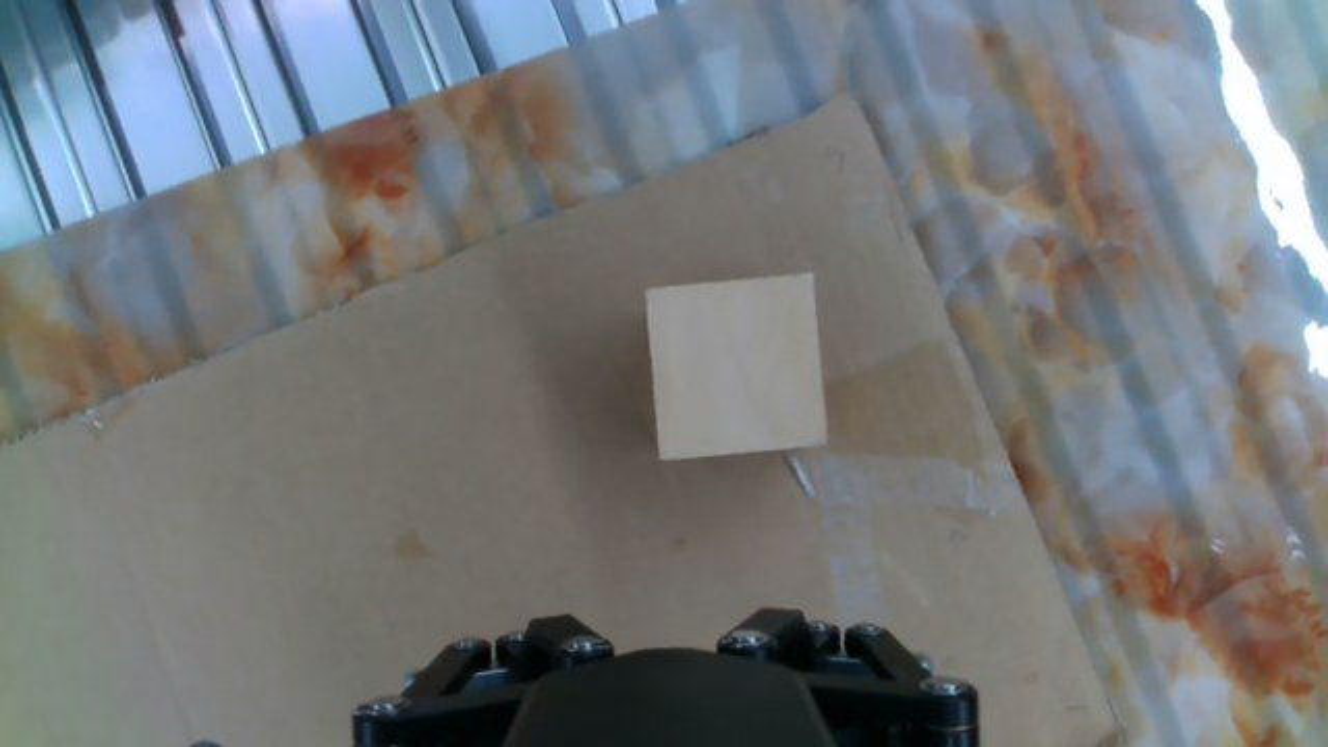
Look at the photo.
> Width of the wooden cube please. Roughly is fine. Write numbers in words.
Six centimetres
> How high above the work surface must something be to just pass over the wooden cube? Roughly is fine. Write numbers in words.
Seven centimetres
